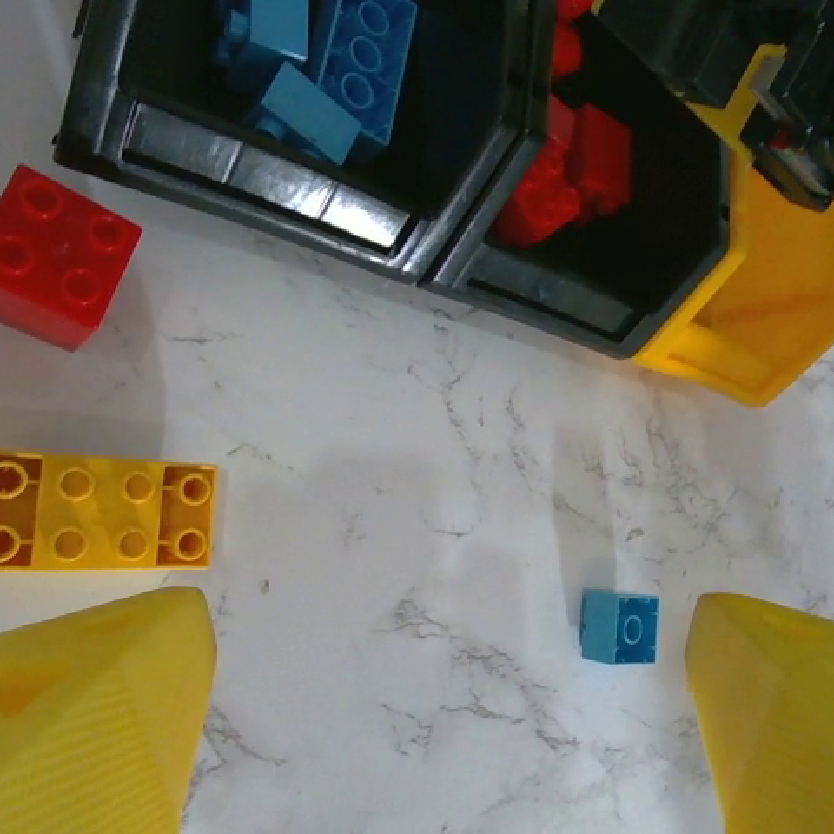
Which side of the blue lego at (617,633) is the inner side, facing the blue brick at (294,112), in the image, left or right? Answer: Left
To push the blue lego at (617,633) closer to the blue brick at (294,112), which way in the camera image should the gripper shove it, left or right? Answer: Left
